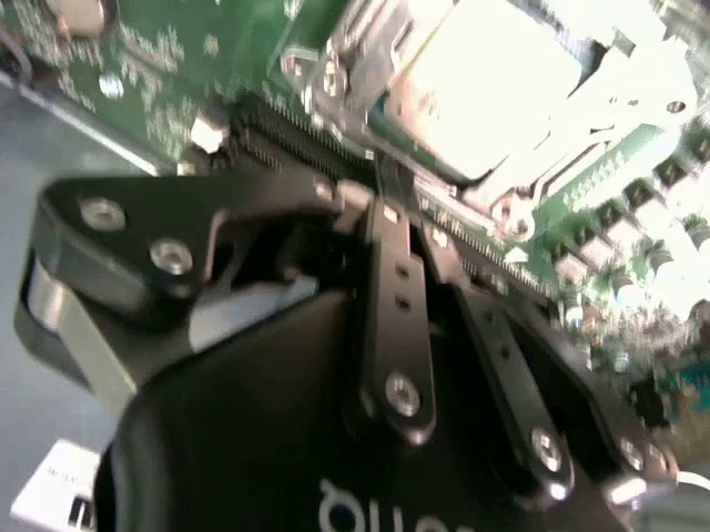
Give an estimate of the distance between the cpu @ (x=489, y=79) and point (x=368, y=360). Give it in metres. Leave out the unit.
0.091
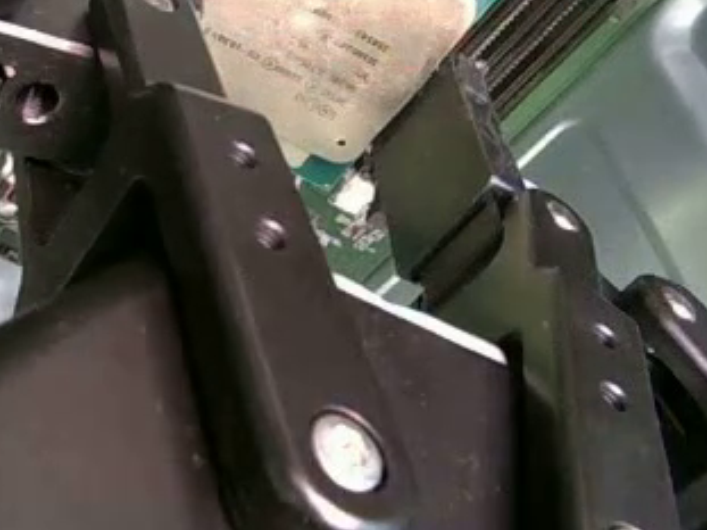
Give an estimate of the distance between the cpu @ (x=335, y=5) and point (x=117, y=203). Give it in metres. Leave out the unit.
0.065
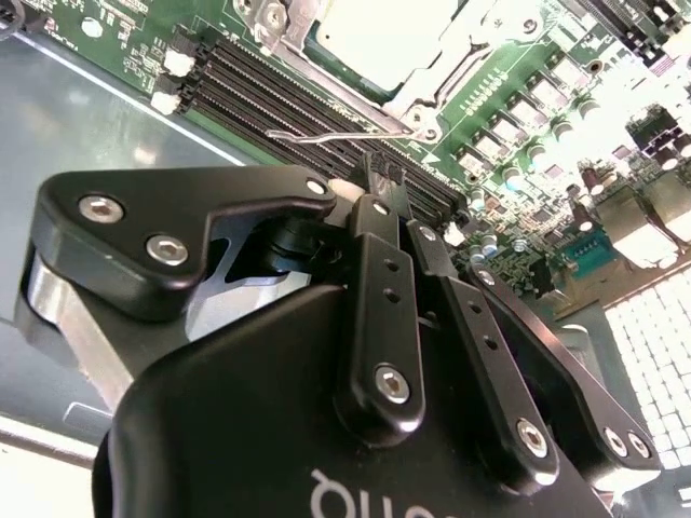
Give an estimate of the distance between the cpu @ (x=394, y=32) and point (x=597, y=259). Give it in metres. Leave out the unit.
0.156
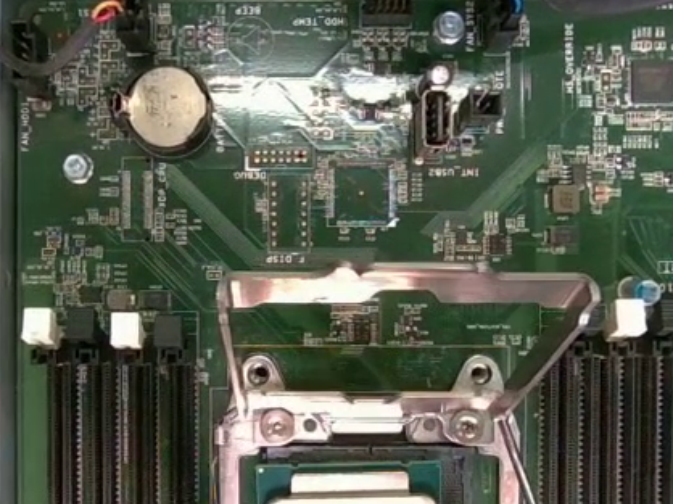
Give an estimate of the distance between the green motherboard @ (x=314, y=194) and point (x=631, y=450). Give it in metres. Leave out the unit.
0.102
